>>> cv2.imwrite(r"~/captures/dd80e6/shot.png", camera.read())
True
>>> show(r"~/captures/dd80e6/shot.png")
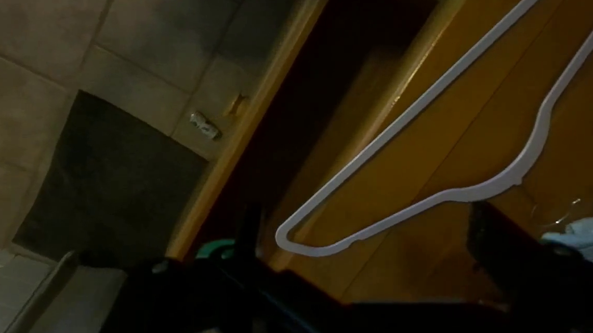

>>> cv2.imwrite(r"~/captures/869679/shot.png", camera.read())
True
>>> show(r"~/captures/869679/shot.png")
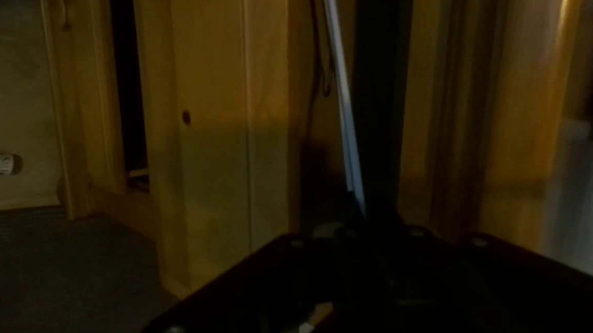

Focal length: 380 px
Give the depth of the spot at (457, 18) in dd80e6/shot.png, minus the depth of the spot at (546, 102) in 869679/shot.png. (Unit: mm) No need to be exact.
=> 142 mm
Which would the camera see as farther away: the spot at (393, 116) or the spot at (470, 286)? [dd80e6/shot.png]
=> The spot at (470, 286)
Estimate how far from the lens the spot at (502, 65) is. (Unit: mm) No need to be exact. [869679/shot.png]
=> 209 mm
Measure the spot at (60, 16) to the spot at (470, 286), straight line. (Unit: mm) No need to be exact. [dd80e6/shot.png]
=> 1281 mm
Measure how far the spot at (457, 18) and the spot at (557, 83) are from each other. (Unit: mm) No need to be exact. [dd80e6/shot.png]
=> 123 mm
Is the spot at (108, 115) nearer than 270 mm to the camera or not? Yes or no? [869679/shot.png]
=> No
